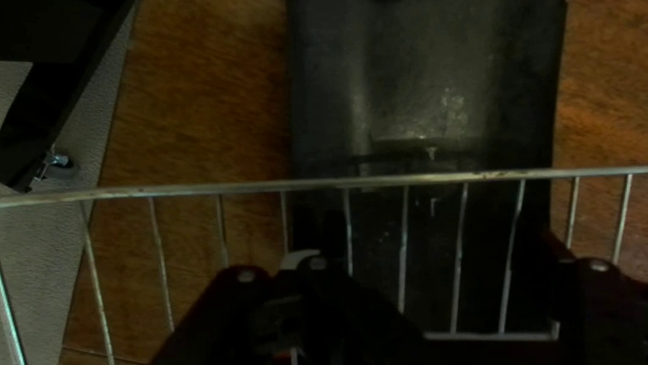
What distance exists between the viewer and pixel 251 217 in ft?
0.61

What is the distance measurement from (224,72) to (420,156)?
8.2 centimetres

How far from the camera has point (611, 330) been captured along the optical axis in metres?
0.09

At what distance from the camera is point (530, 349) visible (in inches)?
3.62

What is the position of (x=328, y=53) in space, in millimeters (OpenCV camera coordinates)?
(2, -47, 164)

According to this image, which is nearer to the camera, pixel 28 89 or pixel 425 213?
pixel 425 213

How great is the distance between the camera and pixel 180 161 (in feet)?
0.59

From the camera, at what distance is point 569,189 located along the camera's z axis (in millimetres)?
195

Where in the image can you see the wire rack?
[378, 181]

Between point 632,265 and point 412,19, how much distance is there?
159 millimetres

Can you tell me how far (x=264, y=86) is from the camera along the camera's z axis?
175 mm

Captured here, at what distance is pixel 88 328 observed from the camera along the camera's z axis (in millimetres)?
193

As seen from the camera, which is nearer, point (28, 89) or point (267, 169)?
point (267, 169)

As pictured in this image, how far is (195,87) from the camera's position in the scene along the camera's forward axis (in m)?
0.17

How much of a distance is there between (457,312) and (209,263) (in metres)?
0.11

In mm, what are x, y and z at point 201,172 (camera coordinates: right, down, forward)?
(-49, -4, 181)

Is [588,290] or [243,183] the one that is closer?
[588,290]

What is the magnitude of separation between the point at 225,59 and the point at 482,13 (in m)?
0.10
